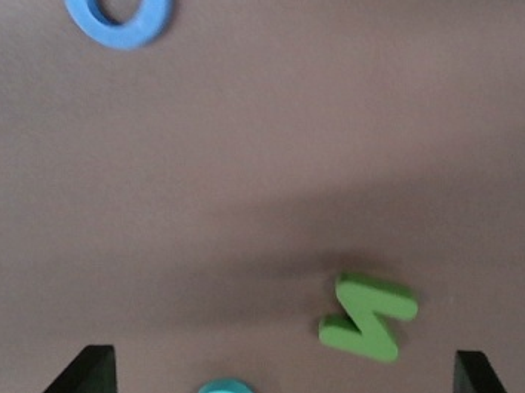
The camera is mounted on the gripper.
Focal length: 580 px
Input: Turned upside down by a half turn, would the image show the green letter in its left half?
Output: yes
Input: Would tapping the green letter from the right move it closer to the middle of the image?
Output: yes
